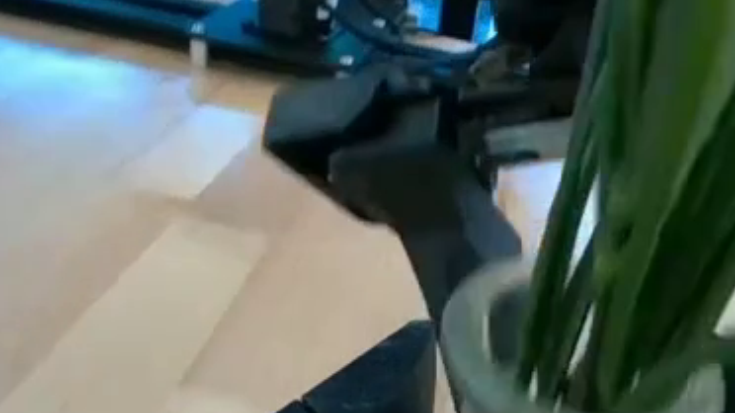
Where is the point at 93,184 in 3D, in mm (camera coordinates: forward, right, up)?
(345, -134, 10)

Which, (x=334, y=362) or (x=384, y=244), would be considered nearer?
(x=334, y=362)

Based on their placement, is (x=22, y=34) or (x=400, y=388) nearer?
(x=400, y=388)

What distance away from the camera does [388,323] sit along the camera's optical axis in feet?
0.902

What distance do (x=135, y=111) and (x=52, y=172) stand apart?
8.6cm

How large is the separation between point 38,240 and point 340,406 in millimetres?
266

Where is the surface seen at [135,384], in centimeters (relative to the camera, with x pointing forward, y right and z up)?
(23.6, -8.0, -6.3)

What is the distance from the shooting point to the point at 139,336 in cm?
25.5

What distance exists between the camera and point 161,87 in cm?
46.2

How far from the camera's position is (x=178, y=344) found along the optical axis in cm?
25.4

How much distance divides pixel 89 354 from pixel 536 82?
191 mm

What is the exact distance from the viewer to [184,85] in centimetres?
46.8

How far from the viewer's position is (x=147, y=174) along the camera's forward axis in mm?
359

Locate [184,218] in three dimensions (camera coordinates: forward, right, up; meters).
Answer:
(0.327, -0.086, -0.006)

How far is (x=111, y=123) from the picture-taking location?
0.407 metres

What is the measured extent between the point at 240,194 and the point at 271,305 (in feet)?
0.305

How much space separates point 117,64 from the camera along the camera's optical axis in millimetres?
487

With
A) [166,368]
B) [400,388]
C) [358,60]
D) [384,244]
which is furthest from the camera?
[358,60]

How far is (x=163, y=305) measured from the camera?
0.891ft

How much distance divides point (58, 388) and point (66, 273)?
0.065 m

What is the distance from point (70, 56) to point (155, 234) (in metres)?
0.239

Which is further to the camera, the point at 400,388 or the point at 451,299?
the point at 451,299

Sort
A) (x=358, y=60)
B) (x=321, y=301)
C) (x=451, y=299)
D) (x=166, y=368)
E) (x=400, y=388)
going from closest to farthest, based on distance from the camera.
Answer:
(x=400, y=388)
(x=451, y=299)
(x=166, y=368)
(x=321, y=301)
(x=358, y=60)
